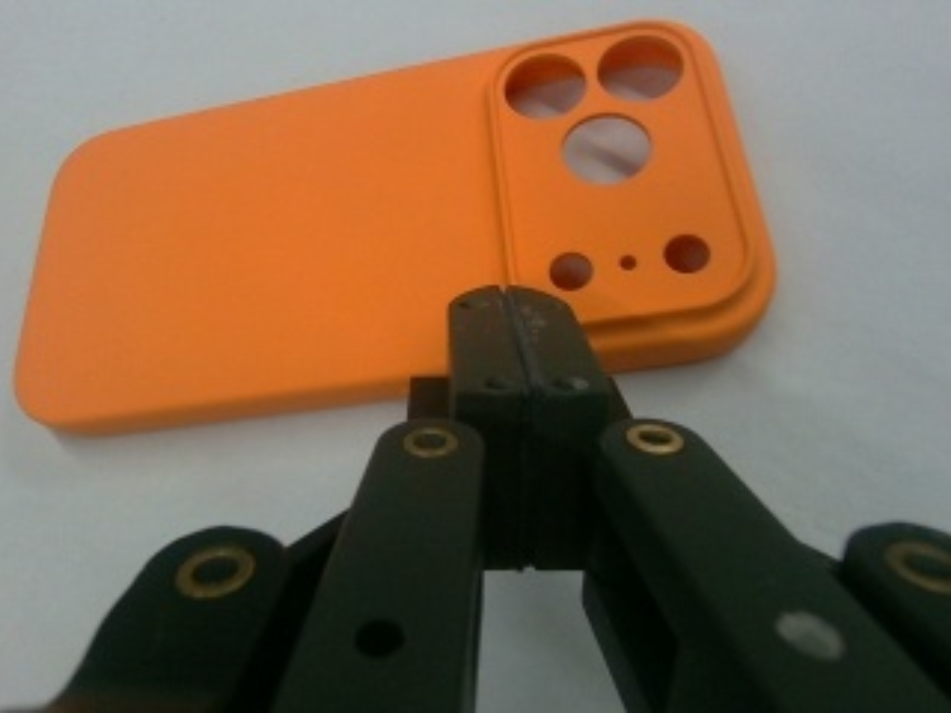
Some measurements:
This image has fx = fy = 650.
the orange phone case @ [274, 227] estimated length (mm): 150
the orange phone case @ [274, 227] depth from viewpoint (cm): 12.5
